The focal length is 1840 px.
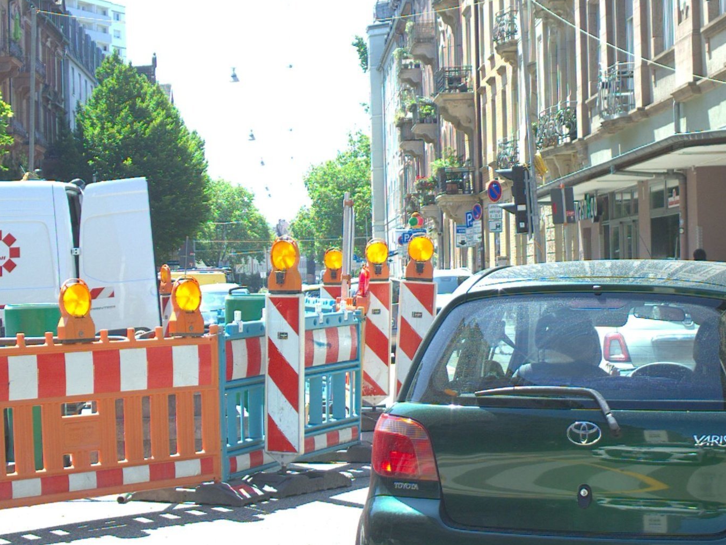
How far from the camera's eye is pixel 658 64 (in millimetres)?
33059

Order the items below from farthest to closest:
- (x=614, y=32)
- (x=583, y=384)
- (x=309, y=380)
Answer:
(x=614, y=32), (x=309, y=380), (x=583, y=384)

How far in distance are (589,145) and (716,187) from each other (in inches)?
500

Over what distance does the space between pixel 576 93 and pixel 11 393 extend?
35.2m

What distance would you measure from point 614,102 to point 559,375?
3341cm

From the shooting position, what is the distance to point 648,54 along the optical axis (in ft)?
118

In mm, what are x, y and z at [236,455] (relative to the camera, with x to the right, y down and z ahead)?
(-806, 1154, 11661)

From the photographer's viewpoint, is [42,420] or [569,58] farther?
[569,58]

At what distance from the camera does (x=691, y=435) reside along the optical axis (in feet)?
18.2

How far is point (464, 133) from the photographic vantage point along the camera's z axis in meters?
76.7

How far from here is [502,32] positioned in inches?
2358

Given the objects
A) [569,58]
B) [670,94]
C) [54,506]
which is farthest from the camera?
[569,58]

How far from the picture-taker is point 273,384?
12139 mm

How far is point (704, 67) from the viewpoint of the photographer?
29.0 m

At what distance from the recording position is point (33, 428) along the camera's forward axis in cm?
1266

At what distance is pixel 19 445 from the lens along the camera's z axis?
12.8 m

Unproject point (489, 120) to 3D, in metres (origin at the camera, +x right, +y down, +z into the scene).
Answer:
(4.36, -5.17, 63.29)

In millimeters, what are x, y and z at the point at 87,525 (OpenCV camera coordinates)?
(-1582, 1446, 10553)

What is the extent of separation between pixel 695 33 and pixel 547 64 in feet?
59.6

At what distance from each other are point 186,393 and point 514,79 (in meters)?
46.7

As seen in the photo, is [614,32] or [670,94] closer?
[670,94]

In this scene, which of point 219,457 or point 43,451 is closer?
point 219,457

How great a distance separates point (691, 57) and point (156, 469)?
21259 mm
